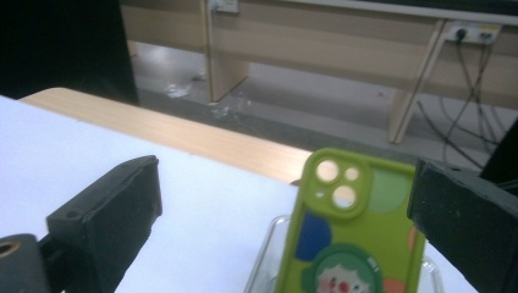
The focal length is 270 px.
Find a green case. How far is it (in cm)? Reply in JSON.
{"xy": [354, 241], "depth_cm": 16.2}
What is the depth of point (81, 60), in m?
1.32
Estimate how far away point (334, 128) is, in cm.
163.6
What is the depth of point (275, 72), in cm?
233.3
